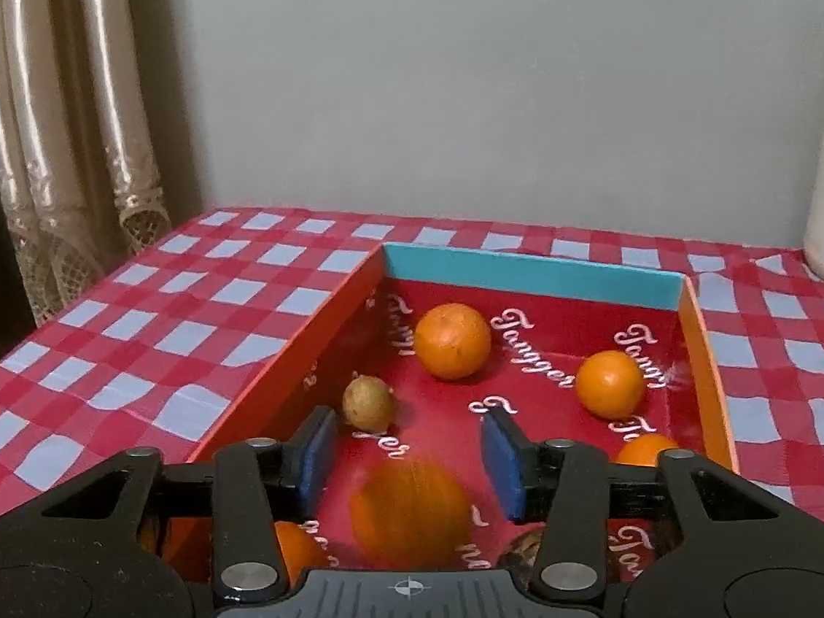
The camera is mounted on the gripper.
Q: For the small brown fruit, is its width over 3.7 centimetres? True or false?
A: False
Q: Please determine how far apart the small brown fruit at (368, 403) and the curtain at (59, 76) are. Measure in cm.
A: About 50 centimetres
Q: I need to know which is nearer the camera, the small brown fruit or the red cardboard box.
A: The small brown fruit
